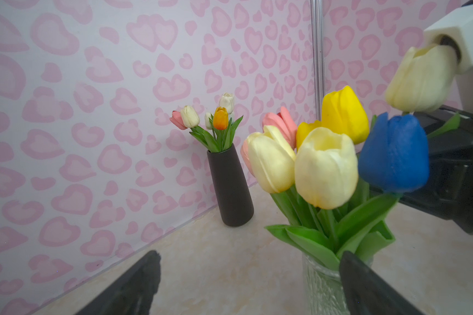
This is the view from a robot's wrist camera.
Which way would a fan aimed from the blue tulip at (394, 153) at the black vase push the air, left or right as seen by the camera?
left
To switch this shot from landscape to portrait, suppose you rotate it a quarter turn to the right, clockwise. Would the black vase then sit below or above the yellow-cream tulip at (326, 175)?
above
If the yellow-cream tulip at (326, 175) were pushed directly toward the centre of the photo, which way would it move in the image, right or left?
left
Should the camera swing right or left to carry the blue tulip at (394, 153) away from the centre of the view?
left
